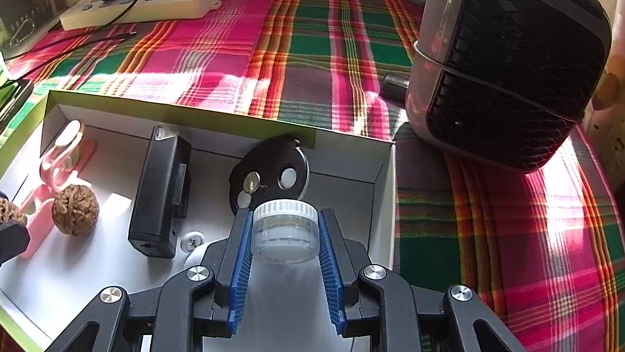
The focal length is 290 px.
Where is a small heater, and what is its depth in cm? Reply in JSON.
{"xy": [513, 44], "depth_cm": 9.8}
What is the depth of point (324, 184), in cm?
15.4
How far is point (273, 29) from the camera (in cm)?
27.6
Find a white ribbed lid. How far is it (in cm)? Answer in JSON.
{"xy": [280, 206], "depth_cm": 10.9}
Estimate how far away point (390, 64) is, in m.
0.237
